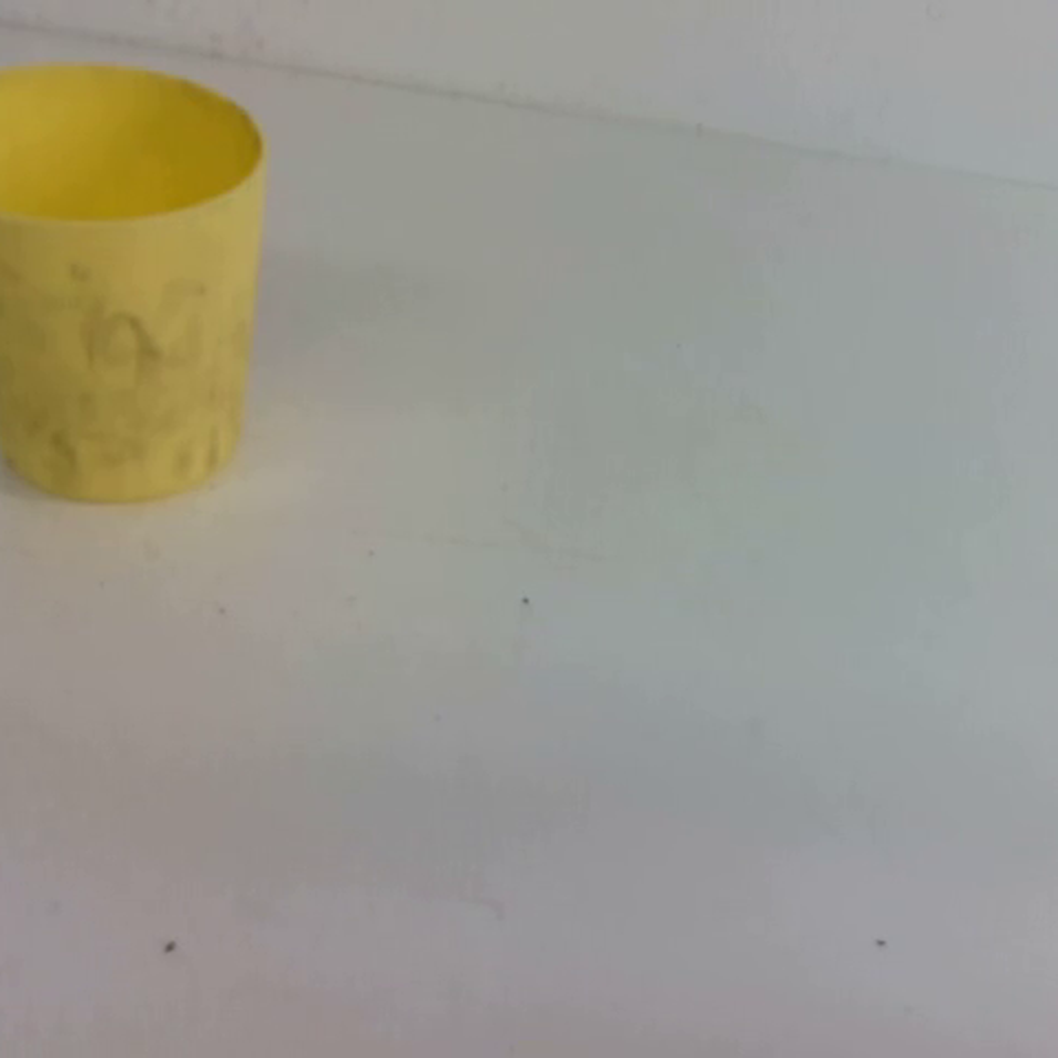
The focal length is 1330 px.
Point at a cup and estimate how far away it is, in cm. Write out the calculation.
Location: (124, 170)
Edges: (126, 69), (126, 499)
Size in pixels = 499 - 69 = 430 px
Physical size ≈ 10.2 cm
Depth = focal length · physical size / size in pixels = 1330 · 10.2 / 430 = 31.5 cm
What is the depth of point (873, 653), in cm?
34.3
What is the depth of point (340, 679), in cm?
30.5
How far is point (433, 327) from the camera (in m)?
0.414
